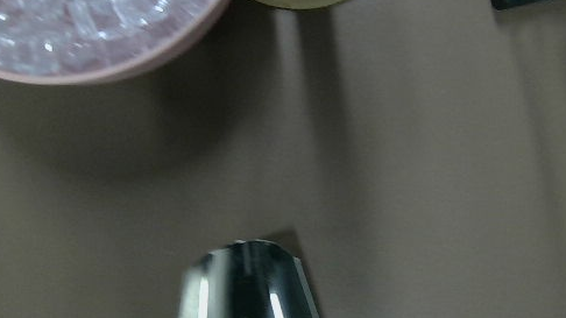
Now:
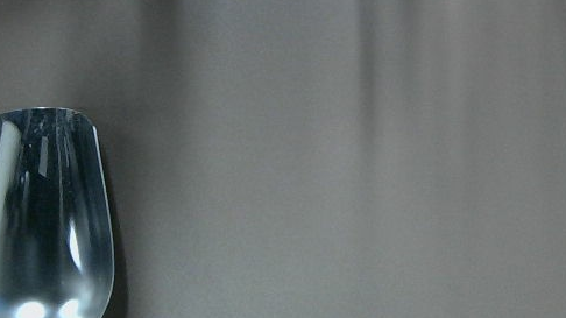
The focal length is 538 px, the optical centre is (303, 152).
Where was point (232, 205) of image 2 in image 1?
[428, 312]
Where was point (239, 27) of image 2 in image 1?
[408, 135]
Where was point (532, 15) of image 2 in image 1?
out of view
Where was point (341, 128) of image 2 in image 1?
[527, 220]
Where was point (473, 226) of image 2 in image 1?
out of view
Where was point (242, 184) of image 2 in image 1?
[435, 290]
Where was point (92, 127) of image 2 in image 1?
[292, 258]
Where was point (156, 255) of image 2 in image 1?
out of view
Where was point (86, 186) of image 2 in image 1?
[293, 314]
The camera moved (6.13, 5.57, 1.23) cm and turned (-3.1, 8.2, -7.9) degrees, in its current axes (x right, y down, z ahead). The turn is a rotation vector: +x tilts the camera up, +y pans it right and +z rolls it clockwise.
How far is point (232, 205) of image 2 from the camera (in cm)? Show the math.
Match in image 1: (428, 312)
Lens distortion: small
Without the rotation = (428, 312) rotated by (3.1, -8.2, 7.9) degrees = (328, 288)
Disparity in x = 328 - 232 = 96 px
Pixels from centre = 328 - 303 = 25 px
Depth = (focal length * move right - pixels from centre * move ahead) / disparity = (538 * 6.13 - 25 * 1.23) / 96 = (3297.94 - 30.75) / 96 = 3267.19 / 96 = 34.0 cm
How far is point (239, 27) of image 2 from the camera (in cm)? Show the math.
Match in image 1: (408, 135)
Lens distortion: small
Without the rotation = (408, 135) rotated by (3.1, -8.2, 7.9) degrees = (333, 116)
Disparity in x = 333 - 239 = 94 px
Pixels from centre = 333 - 303 = 30 px
Depth = (focal length * move right - pixels from centre * move ahead) / disparity = (538 * 6.13 - 30 * 1.23) / 94 = (3297.94 - 36.9) / 94 = 3261.04 / 94 = 34.7 cm
